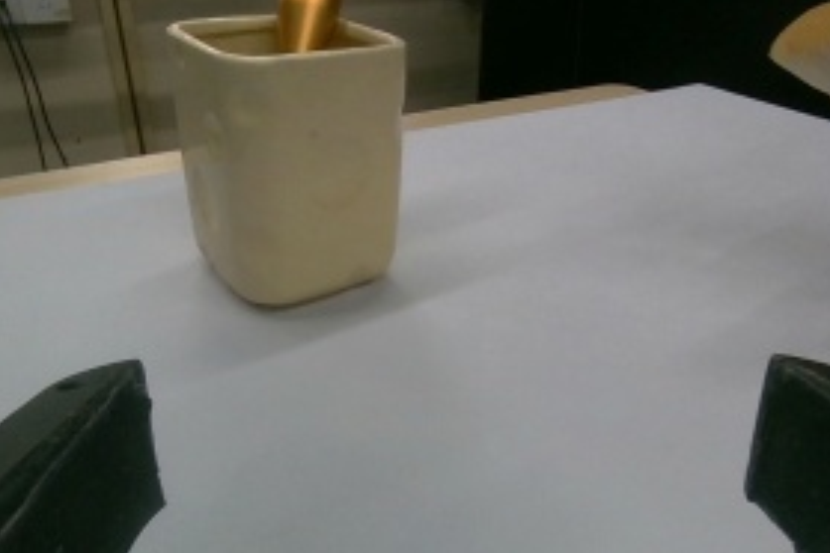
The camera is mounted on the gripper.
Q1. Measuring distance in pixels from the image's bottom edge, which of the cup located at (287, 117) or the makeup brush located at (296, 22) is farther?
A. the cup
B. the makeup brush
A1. B

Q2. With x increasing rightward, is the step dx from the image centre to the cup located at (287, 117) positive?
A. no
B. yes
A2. A

